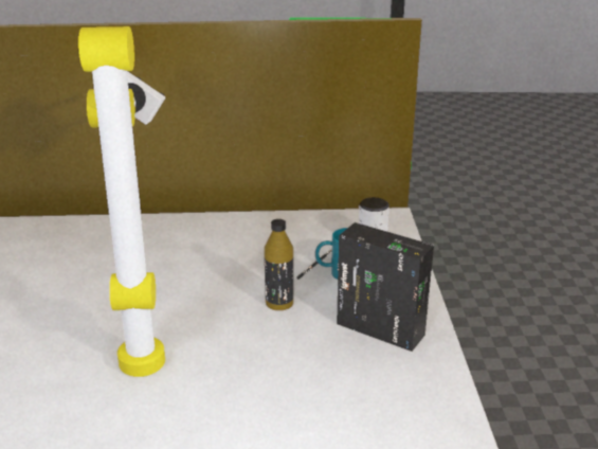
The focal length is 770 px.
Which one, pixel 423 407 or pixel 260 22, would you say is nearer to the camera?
pixel 423 407

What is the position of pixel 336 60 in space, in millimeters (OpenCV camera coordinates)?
(88, -390, 1838)

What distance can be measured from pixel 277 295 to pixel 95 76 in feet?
1.942

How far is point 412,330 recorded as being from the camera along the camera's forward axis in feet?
4.683

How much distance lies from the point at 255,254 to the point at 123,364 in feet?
1.558

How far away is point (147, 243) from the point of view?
1.806 m

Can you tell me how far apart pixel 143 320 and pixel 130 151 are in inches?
12.20

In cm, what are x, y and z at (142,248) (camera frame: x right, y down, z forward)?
(-26.6, 4.0, 130.3)

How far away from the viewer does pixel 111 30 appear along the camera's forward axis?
1.148 meters

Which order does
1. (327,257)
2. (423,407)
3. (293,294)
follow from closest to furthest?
(423,407) → (293,294) → (327,257)

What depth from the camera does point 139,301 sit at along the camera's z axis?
1.314m

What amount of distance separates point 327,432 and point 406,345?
0.266 meters

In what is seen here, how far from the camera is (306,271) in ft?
5.526

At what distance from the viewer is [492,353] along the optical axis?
8.003 ft

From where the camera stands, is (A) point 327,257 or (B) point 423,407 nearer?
(B) point 423,407

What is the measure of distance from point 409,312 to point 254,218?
0.612 meters

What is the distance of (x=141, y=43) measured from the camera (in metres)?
1.797

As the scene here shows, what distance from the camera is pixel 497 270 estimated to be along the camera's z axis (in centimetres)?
286.4

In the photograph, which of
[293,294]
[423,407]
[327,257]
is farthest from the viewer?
[327,257]

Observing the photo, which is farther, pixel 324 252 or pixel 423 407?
pixel 324 252

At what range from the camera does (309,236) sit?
183.1cm

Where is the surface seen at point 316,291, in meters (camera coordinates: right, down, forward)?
(0.038, 0.142, 1.627)

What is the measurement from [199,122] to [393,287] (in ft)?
2.428
